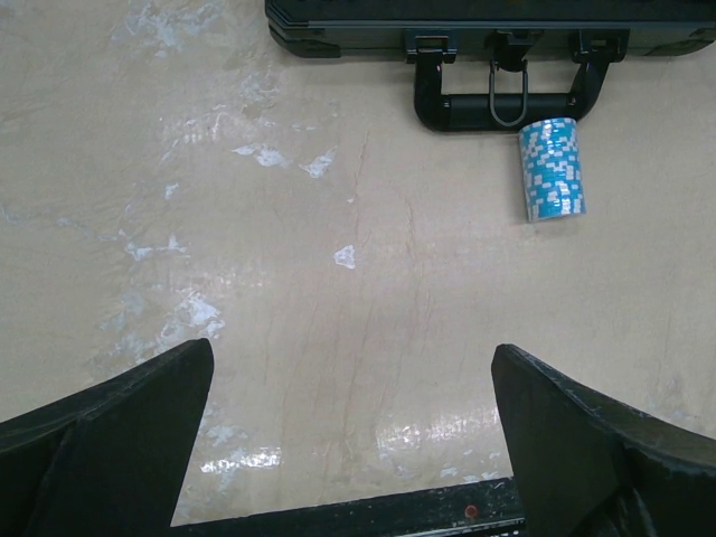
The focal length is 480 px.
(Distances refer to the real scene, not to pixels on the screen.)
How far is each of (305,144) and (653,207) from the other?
28.1 cm

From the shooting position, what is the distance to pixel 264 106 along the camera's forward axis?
1.175 ft

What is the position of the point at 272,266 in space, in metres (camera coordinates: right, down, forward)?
(-0.062, -0.001, 0.356)

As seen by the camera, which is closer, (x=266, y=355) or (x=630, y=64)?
(x=266, y=355)

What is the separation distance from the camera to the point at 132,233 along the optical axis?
0.350 meters

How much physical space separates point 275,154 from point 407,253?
122mm

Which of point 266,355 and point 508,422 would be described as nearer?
point 508,422

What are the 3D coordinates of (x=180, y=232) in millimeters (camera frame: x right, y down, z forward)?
(-128, -26, 352)

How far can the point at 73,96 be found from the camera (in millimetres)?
349

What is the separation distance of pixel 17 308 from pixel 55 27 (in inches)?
7.91

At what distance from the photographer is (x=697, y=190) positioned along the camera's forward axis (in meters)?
0.381

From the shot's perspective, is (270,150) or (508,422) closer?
(508,422)

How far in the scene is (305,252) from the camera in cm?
35.8

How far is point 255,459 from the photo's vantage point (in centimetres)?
35.3

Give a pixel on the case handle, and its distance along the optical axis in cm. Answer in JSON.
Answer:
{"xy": [500, 106], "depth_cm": 34.6}

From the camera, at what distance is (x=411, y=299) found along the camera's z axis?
363 millimetres

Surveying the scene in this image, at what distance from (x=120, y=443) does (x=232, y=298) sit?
0.263 metres

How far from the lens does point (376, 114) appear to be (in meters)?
0.364
